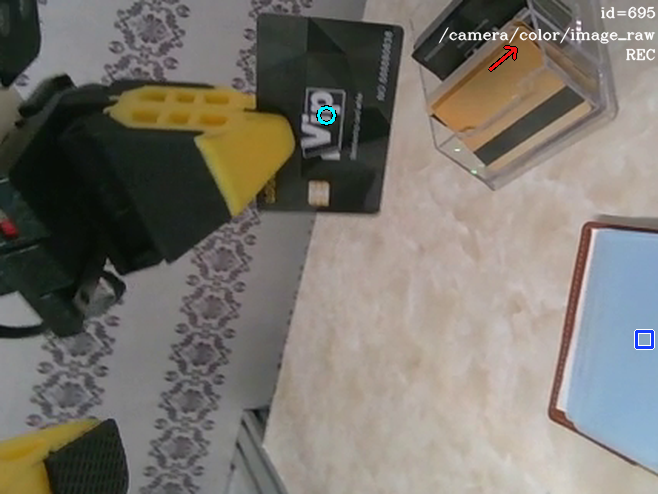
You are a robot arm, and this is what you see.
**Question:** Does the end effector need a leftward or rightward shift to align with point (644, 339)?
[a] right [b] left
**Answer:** [a]

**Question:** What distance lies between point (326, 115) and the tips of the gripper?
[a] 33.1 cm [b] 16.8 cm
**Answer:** [b]

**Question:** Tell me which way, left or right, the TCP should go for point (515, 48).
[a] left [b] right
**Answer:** [b]

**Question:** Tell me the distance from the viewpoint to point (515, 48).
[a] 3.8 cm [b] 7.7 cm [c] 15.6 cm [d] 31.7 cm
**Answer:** [d]

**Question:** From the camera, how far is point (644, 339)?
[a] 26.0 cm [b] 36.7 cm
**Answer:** [a]

